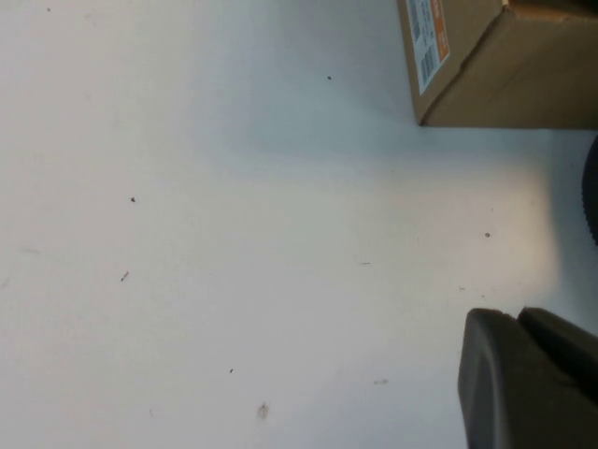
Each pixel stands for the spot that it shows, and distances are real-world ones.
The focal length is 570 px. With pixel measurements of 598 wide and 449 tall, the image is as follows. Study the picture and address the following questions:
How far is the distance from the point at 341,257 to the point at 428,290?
0.062 metres

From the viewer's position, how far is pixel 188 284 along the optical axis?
1.177 feet

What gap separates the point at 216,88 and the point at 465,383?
337 mm

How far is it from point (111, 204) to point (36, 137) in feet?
0.222

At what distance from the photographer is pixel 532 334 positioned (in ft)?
0.303

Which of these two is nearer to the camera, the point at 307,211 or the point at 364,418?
the point at 364,418

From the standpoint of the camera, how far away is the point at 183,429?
1.057ft

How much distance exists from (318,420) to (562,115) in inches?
11.13

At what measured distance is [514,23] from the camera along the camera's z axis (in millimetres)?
314

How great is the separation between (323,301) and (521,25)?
19.8cm

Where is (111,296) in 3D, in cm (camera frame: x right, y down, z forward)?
(-11.3, 3.6, 34.9)

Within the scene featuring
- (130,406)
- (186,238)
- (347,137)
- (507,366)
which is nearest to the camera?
(507,366)

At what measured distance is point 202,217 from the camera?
0.375m

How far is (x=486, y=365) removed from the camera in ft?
0.321

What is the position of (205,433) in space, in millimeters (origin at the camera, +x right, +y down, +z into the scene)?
(-52, 111, 324)

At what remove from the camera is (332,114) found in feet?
1.364

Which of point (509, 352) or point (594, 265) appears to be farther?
point (594, 265)

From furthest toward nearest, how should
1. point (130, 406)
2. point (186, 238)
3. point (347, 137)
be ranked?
point (347, 137) > point (186, 238) > point (130, 406)

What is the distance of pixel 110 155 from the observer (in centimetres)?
37.9

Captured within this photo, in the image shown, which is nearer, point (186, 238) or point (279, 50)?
point (186, 238)

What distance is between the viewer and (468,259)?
1.295 ft

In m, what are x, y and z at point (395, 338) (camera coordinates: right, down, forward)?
(0.064, 0.065, 0.366)
